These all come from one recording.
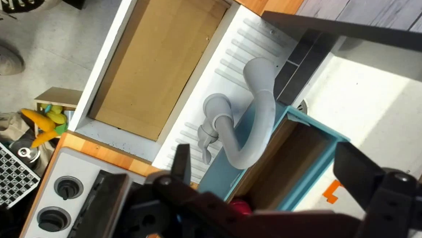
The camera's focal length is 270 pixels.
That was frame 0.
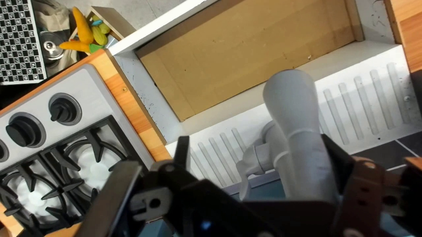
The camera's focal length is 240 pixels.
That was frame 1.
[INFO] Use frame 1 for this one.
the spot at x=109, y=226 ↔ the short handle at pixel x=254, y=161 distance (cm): 22.6
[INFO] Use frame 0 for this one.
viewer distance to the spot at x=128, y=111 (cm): 55.5
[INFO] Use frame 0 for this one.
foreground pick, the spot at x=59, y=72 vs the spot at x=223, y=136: spot at x=223, y=136
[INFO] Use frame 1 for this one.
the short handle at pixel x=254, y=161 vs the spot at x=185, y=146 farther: short handle at pixel x=254, y=161
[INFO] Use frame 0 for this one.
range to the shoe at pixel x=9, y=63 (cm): 88.4
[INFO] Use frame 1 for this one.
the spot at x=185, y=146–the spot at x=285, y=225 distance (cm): 7.3
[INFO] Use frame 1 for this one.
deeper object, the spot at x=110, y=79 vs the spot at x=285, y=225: spot at x=110, y=79
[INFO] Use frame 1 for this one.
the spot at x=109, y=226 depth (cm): 8.0
